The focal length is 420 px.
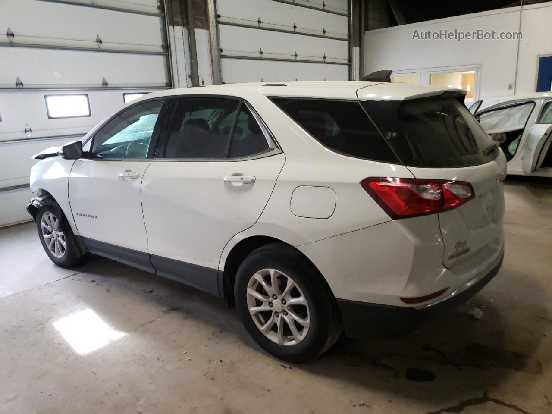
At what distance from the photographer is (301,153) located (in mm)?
2127

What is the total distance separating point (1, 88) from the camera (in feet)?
17.9

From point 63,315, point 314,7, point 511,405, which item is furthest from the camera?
point 314,7

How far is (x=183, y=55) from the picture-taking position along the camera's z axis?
760 centimetres

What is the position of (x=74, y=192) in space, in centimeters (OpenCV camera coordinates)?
(-168, -12, 346)

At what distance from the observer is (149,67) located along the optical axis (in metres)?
7.12

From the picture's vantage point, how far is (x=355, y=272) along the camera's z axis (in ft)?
6.43

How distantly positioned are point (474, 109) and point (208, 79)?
4958 millimetres

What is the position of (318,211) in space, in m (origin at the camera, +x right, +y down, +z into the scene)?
(0.20, 0.02, 2.01)

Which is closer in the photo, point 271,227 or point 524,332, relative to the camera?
point 271,227

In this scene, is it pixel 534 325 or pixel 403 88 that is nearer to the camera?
pixel 403 88

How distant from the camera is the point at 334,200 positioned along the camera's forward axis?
1.96 m

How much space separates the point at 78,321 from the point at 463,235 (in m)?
2.62

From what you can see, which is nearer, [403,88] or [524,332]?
[403,88]

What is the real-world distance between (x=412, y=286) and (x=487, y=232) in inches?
23.7

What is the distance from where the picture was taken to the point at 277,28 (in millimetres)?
9227

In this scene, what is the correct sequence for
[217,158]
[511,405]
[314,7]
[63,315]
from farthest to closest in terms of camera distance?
[314,7] → [63,315] → [217,158] → [511,405]

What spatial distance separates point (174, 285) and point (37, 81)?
4145mm

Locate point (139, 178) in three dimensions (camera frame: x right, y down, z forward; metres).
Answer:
(-0.95, -0.20, 2.88)

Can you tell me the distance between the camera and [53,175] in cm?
368

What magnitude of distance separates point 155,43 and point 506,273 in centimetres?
643

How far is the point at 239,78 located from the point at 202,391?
24.0 ft

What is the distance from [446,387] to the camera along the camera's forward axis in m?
2.12
